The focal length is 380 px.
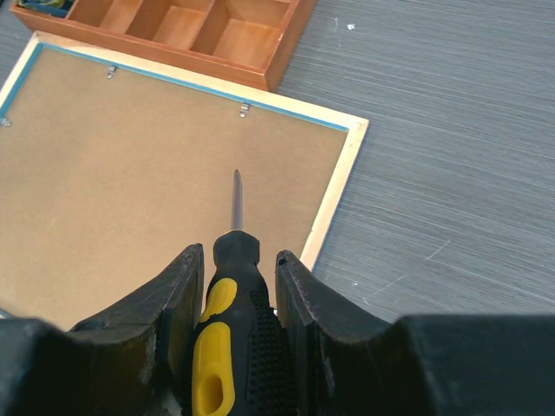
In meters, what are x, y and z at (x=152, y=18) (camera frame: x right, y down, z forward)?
(-0.149, -0.224, 0.433)

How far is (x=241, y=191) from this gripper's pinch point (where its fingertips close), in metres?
0.230

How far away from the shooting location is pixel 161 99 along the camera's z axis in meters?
0.418

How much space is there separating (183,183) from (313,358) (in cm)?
33.4

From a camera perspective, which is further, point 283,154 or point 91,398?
point 283,154

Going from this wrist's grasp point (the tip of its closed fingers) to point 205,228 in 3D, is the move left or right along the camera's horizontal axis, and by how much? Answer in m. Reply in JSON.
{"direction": "left", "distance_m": 0.058}

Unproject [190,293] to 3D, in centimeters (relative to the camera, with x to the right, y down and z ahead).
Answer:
(-2.7, 2.6, 11.3)

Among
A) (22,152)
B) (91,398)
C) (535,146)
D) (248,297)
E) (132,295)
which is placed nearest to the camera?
(91,398)

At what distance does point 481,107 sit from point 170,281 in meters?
0.380

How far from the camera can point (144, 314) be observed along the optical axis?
0.081 meters

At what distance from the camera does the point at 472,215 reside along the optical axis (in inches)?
14.02

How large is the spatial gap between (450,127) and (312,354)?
1.188 feet

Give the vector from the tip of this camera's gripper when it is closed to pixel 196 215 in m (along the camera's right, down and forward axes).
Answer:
(-0.068, -0.012, 0.228)

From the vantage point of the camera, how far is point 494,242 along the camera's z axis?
1.142ft

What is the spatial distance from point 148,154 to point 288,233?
6.95 inches

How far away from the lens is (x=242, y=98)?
0.399 metres

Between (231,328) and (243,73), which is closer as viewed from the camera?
(231,328)

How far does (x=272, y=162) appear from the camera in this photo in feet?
1.255

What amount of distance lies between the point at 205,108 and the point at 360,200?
19.3 cm

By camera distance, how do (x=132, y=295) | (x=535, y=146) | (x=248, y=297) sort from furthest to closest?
(x=535, y=146)
(x=248, y=297)
(x=132, y=295)

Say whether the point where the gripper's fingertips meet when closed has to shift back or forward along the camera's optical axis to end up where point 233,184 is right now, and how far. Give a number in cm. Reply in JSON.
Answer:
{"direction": "forward", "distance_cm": 23.1}

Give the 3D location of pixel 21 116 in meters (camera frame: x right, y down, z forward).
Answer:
(-0.316, -0.113, 0.435)

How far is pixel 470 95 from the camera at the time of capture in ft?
1.271

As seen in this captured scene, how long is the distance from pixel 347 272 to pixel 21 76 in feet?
1.497

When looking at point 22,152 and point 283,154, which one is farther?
point 22,152

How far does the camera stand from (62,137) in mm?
420

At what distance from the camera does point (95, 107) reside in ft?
1.396
